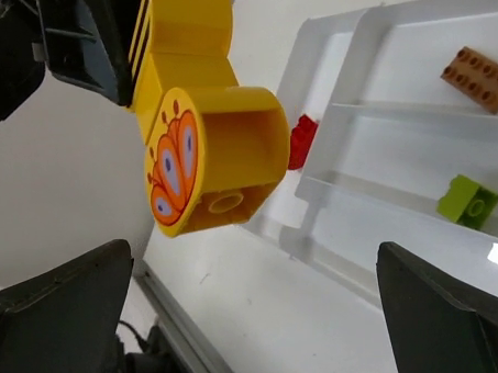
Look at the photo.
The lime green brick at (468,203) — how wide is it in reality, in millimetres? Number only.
36

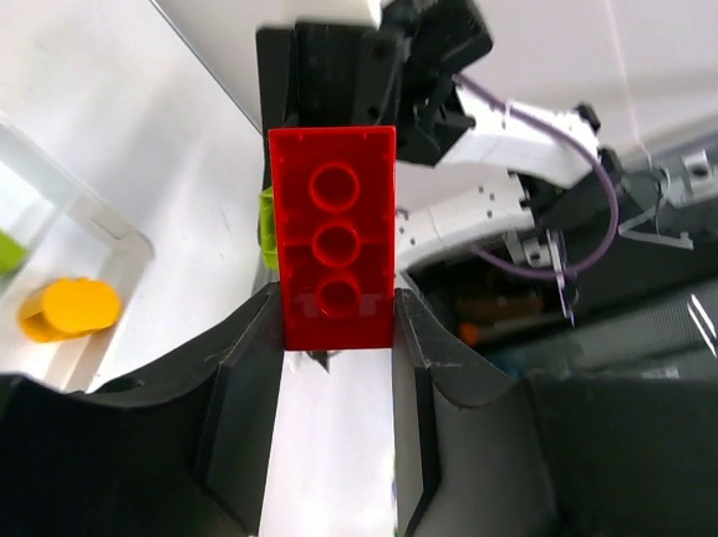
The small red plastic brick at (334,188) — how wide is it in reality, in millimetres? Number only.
30

